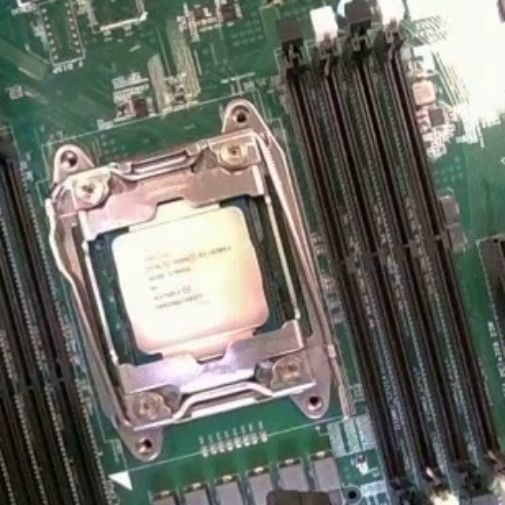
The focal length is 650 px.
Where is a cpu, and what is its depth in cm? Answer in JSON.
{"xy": [189, 281], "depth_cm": 19.8}
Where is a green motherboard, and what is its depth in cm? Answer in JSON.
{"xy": [217, 31], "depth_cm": 20.4}
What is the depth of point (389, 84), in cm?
19.9
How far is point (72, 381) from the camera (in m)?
0.204
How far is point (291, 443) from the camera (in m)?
0.207
